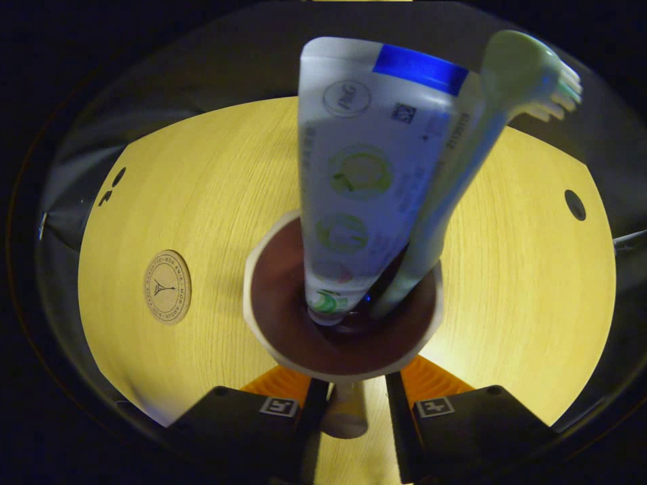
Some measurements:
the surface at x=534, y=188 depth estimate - 165 mm
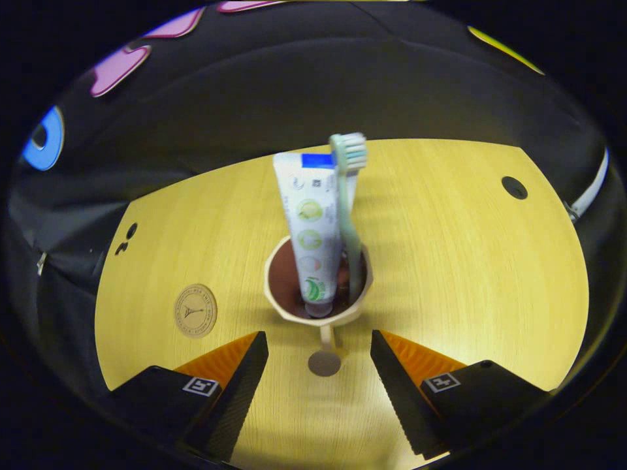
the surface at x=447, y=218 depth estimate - 239 mm
